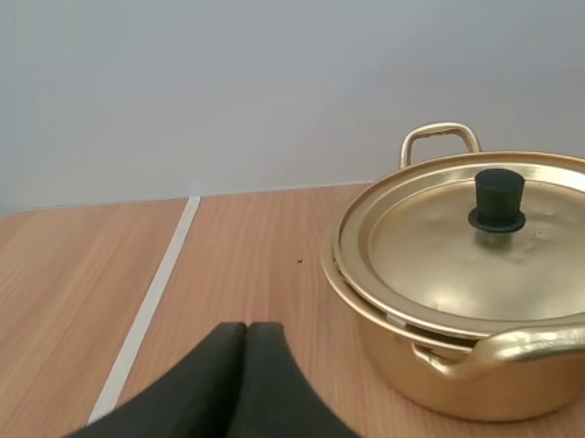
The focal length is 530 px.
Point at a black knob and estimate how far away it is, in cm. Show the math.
Location: (497, 197)
Edges: (497, 169), (497, 233)
Span in pixels = 233 - 169 = 64 px
Actual span ~ 3.3 cm
Depth = focal length * actual span / span in pixels = 530 * 3.3 / 64 = 27.3 cm
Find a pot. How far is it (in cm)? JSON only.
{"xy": [501, 297], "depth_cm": 22.5}
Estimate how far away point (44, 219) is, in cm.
49.9
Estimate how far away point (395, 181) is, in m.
0.332
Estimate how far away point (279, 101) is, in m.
0.449
